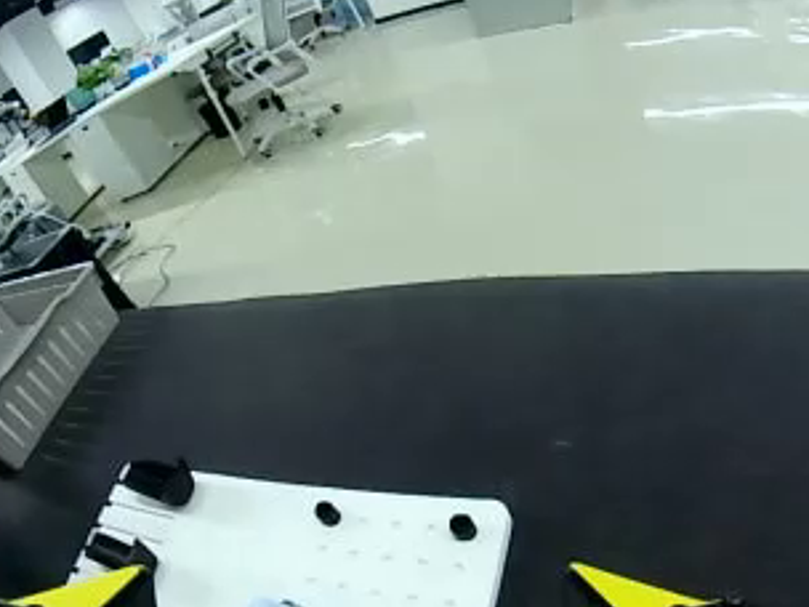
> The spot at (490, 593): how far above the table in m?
roughly 0.000 metres
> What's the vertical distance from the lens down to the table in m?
roughly 0.259 metres
